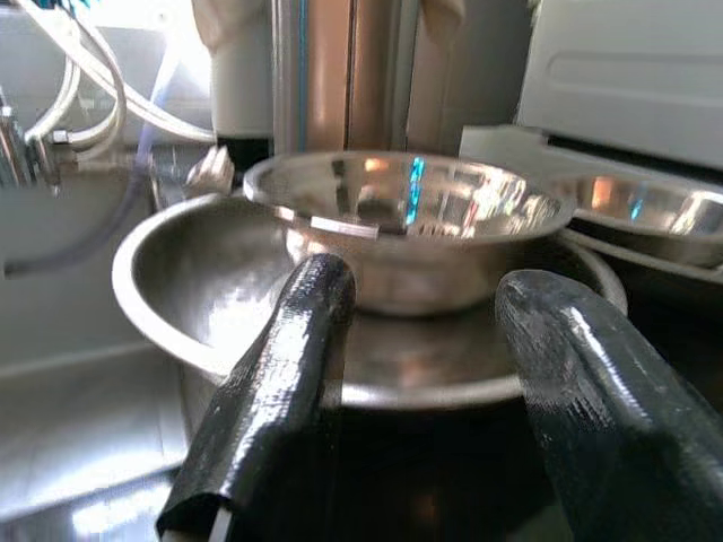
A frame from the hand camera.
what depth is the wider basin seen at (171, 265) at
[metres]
approximately 0.187 m

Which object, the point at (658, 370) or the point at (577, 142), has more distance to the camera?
the point at (577, 142)

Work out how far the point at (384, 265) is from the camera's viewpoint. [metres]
approximately 0.170 m

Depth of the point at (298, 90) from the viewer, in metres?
approximately 0.335 m

